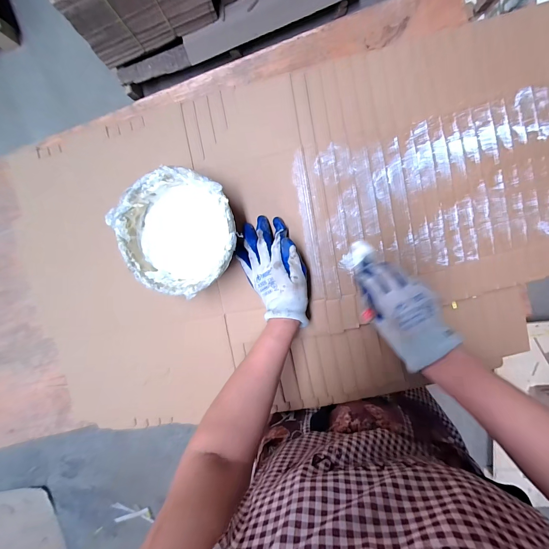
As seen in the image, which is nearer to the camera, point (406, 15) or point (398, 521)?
point (398, 521)

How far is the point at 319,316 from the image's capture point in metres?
0.476

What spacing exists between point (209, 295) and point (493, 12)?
4.383 feet

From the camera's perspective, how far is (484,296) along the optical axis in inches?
18.71

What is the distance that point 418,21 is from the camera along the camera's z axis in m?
0.445

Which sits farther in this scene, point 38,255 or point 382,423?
point 38,255

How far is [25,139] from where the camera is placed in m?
1.124

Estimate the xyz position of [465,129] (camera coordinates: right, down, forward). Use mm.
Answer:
(308, -234, 438)

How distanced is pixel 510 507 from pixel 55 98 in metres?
1.867

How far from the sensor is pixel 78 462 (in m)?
1.384

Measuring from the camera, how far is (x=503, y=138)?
0.441 metres

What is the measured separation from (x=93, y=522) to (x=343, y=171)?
6.792 feet

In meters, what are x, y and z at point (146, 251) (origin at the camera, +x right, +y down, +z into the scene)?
(-0.225, -0.041, 0.478)

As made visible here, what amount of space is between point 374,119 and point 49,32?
6.237 ft

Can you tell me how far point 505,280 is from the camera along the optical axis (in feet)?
1.533

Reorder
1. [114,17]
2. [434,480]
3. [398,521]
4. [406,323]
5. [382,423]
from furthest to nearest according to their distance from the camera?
[114,17], [382,423], [406,323], [434,480], [398,521]

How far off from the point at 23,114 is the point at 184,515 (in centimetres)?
165.1

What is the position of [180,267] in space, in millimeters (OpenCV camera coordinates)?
(-170, -12, 489)

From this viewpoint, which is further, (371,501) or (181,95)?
(181,95)

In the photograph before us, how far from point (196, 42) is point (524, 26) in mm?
1138

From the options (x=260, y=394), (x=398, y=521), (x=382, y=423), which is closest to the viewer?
(x=398, y=521)

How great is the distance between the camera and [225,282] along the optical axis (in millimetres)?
493

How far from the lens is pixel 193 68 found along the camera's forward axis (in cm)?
117.9
